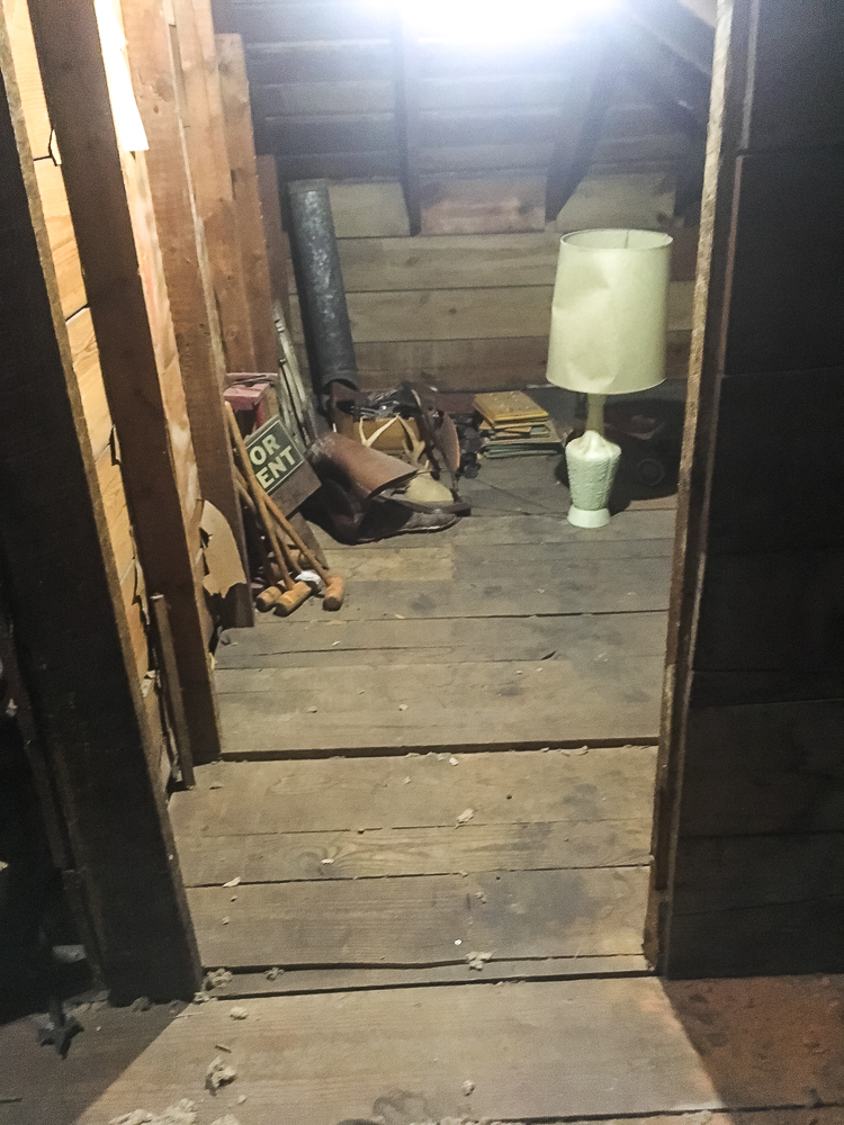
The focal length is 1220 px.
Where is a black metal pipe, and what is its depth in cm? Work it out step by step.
Location: (321, 286)
Edge pixels: (305, 180), (323, 396)
Span in the image = sqrt((323 - 305)^2 + (396 - 180)^2) = 217 px
Actual span ≈ 73.0 cm
Depth = focal length * actual span / span in the image = 1220 * 73.0 / 217 = 410.4 cm
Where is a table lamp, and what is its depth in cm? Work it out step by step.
Location: (605, 343)
Edge pixels: (585, 525), (619, 231)
Span in the image = sqrt((619 - 585)^2 + (525 - 231)^2) = 296 px
Actual span ≈ 79.0 cm
Depth = focal length * actual span / span in the image = 1220 * 79.0 / 296 = 325.6 cm
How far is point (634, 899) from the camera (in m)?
2.400
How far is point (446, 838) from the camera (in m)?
2.514
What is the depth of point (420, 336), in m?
4.350
